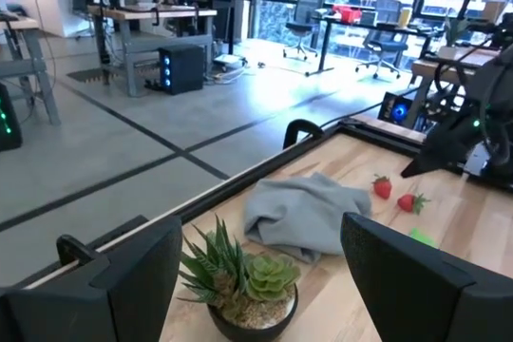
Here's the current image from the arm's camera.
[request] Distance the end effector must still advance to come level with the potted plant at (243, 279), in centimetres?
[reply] Close to 16.8 cm.
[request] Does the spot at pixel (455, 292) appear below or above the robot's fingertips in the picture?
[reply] The spot at pixel (455, 292) appears below the robot's fingertips in the picture.
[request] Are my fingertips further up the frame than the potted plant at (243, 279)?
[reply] Yes.
